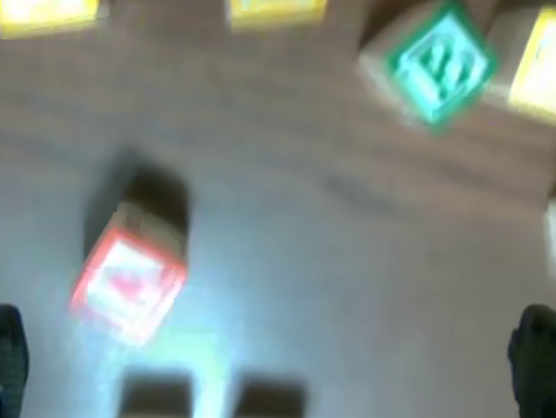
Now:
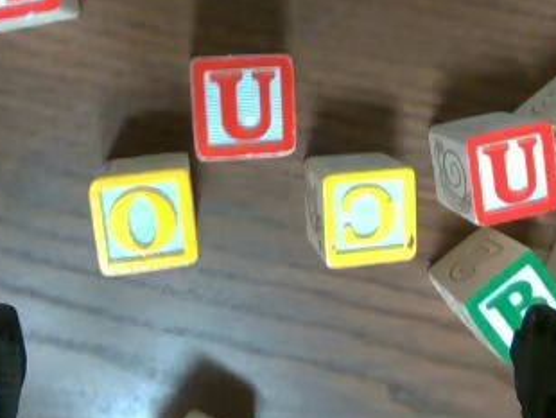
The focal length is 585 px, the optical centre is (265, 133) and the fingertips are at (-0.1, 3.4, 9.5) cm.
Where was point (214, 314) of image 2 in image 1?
[133, 97]
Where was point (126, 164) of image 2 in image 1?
out of view
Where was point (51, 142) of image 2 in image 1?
out of view
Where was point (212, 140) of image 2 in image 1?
out of view
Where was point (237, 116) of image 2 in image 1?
out of view
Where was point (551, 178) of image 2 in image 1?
out of view
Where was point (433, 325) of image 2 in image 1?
[366, 113]
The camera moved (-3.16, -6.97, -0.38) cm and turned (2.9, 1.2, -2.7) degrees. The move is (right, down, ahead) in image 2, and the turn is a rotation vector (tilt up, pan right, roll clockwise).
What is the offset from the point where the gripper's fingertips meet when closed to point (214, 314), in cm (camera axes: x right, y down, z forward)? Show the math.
Same point in image 1: (133, 97)
Lens distortion: small
With the camera's turn undone = (133, 97) rotated by (-2.9, -1.2, 2.7) degrees = (122, 120)
Parallax in y = 120 − 314 = -194 px
Pixels from centre = 120 − 133 = -13 px
Depth = (focal length × move down − pixels from centre × move ahead) / parallax = (585 × (-6.97) − (-13) × (-0.38)) / (-194) = (-4077.45 − 4.94) / (-194) = -4082.39 / (-194) = 21.0 cm
Right of the camera = (x − centre x) × depth / focal length = (214 − 265) × 21.0 / 585 = -1.8 cm
Down from the camera = (y − centre y) × depth / focal length = (314 − 133) × 21.0 / 585 = 6.5 cm
From the fingertips = (right, down, depth) − fingertips = (-1.8, 6.5, 21.0) − (-0.1, 3.4, 9.5) = (-1.7, 3.1, 11.5) cm
If I closed now, would that point be between the fingertips? no
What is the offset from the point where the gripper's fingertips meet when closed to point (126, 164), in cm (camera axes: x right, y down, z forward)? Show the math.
Same point in image 1: out of view, so can't triangulate
Depth by eye ≈ 19.1 cm
Right of the camera = (x − centre x) × depth / focal length = (126 − 265) × 19.1 / 585 = -4.5 cm
Down from the camera = (y − centre y) × depth / focal length = (164 − 133) × 19.1 / 585 = 1.0 cm
From the fingertips = (right, down, depth) − fingertips = (-4.5, 1.0, 19.1) − (-0.1, 3.4, 9.5) = (-4.4, -2.4, 9.6) cm
If I closed now, would that point be between the fingertips? no
